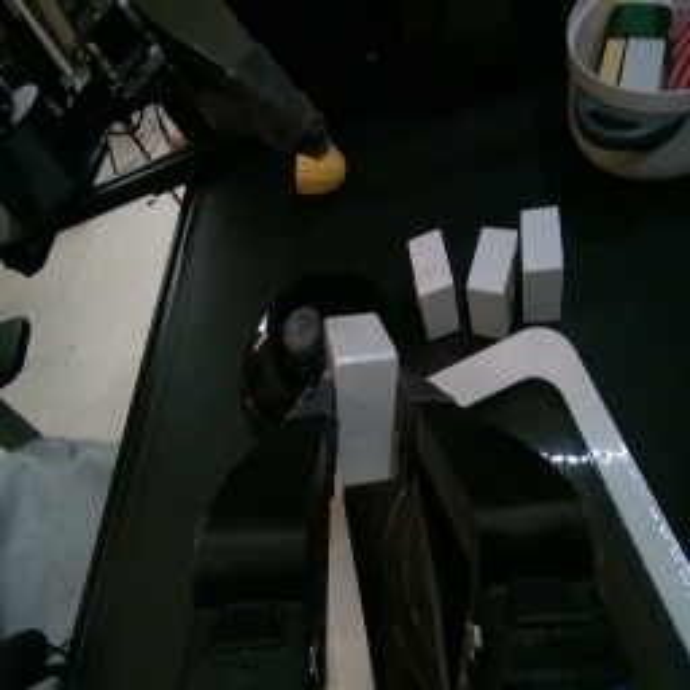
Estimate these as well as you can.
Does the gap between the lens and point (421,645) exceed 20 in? Nope
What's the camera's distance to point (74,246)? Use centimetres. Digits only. 193.2
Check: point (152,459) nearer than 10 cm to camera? Nope
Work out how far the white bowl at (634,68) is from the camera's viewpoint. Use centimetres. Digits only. 26.8
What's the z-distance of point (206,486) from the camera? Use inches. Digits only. 11.0
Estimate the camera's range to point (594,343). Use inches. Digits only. 9.4
